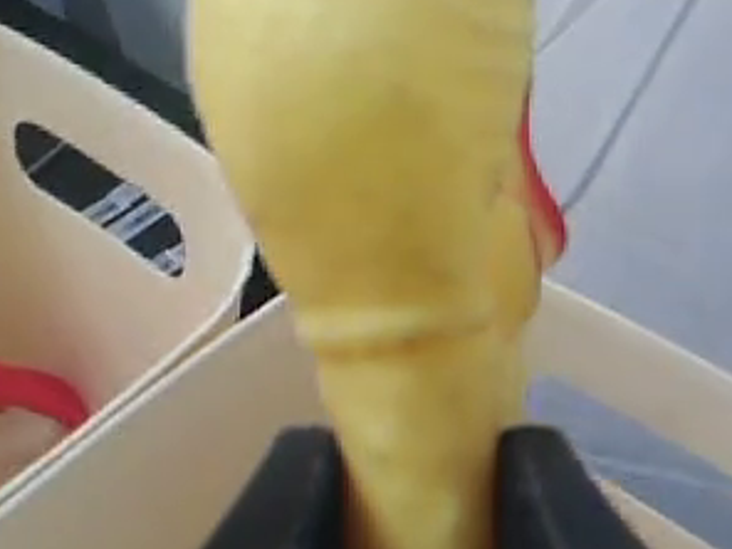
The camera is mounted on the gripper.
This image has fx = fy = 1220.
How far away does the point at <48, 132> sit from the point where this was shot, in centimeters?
42.0 cm
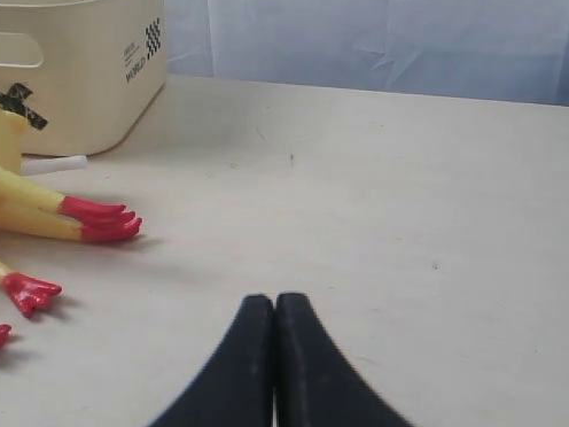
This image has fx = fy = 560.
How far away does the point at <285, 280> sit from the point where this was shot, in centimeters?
39.1 cm
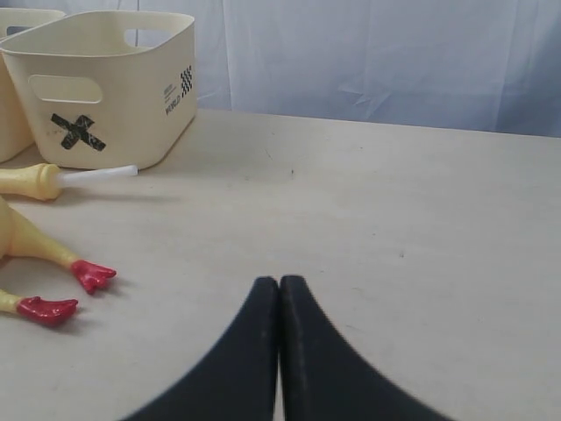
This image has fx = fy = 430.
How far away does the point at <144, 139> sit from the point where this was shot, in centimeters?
50.6 cm
